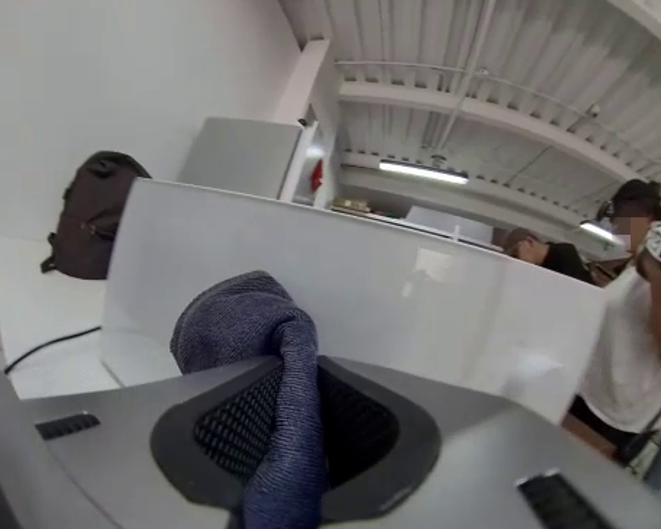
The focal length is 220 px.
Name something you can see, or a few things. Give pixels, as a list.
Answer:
- cloth (297, 438)

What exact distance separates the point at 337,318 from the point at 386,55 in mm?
2437

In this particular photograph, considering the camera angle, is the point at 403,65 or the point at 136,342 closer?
the point at 136,342

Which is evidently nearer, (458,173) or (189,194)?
(189,194)

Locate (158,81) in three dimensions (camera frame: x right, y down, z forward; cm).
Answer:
(-70.8, -76.8, 56.2)

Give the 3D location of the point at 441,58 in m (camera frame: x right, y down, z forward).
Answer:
(1.050, -1.756, 1.366)

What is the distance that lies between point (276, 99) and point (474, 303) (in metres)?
1.852

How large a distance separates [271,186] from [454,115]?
201.6cm

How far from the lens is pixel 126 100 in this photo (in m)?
0.482

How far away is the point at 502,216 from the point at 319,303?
4.407 m

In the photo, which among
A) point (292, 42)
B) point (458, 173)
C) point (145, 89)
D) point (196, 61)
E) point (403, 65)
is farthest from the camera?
point (458, 173)

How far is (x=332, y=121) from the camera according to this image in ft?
6.638

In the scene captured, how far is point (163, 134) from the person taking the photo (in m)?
0.696

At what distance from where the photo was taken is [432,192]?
3.489m

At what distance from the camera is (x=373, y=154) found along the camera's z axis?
3.403m

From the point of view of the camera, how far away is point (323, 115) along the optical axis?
1.772 meters

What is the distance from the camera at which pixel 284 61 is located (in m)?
1.270

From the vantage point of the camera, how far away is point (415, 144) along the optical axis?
2801 mm
